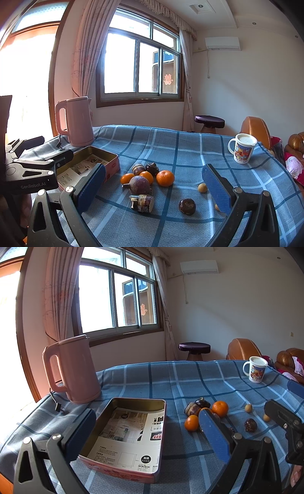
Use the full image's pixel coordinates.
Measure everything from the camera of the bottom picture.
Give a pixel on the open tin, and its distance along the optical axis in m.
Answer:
(130, 436), 0.251 m

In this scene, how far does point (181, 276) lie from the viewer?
2085mm

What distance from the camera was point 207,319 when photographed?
2230mm

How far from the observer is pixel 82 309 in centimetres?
105.4

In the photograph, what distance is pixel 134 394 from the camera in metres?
0.43

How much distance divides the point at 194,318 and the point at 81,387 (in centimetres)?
256.0

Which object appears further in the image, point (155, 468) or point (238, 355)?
point (238, 355)

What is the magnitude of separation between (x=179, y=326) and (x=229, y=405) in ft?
8.26

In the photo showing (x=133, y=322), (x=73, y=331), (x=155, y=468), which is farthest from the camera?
(x=133, y=322)

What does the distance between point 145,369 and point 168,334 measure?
2.11 meters

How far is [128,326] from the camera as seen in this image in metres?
1.69

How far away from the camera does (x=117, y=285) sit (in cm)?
140.9

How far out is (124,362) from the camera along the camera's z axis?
1612mm

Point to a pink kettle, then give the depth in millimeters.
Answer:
(72, 369), 350 millimeters

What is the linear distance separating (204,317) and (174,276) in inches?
44.60

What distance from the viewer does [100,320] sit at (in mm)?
1311

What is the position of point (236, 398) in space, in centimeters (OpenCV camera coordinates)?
(28.9, 9.0, 34.4)

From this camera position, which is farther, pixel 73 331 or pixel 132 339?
pixel 132 339

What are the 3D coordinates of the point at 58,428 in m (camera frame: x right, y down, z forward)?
(-0.249, 0.155, 0.237)
